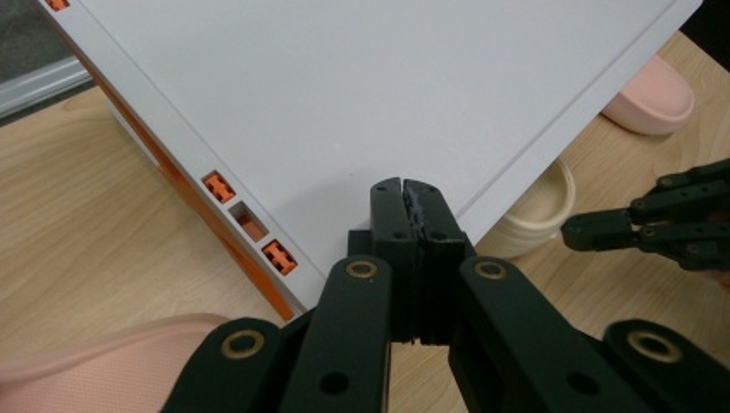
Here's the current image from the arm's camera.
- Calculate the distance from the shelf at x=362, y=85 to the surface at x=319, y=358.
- 3.9 inches
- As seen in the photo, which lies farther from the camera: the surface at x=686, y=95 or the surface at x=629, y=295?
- the surface at x=686, y=95
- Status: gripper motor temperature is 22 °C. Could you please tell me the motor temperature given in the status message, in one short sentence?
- The gripper motor temperature is 22 °C.
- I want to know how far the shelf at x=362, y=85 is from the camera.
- 5.1 inches
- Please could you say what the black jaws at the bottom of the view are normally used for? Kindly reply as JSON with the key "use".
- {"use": "gripping and moving objects"}
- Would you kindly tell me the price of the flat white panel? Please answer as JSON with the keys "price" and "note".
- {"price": null, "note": "The price can't be told from the photo."}
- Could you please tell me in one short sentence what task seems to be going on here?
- Robot grippers appear to be working around a white panel with orange fittings, perhaps to handle it or the items near it.
